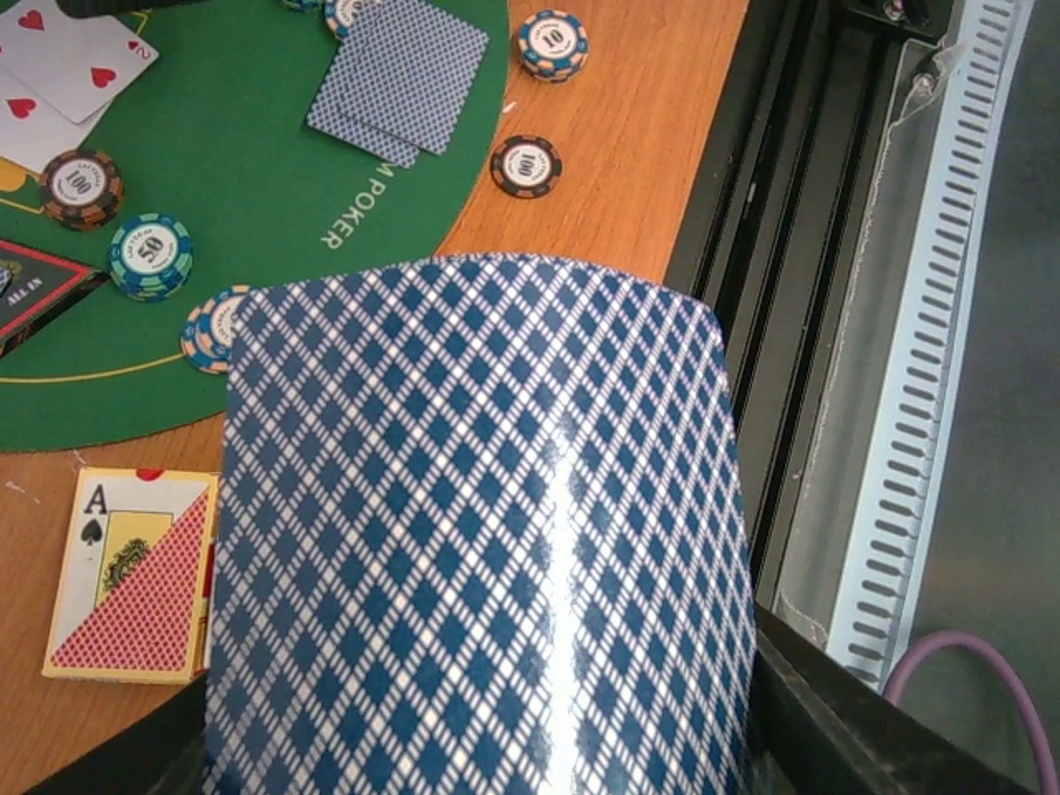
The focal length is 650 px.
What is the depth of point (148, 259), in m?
0.326
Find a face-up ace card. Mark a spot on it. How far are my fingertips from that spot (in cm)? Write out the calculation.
Where the fingertips would meet: pixel (528, 634), depth ≈ 9.5 cm
Face-up ace card: pixel (134, 592), depth ≈ 28.8 cm
Ahead = object depth - fingertip depth = 28.8 - 9.5 = 19.3 cm
Right of the fingertips ≈ -17.5 cm
Down from the fingertips ≈ 5.1 cm
Straight-line distance = sqrt(ahead^2 + right^2 + down^2) = sqrt(19.3^2 + (-17.5)^2 + 5.1^2) = 26.5 cm
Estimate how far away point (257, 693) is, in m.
0.058
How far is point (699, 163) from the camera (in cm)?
37.9
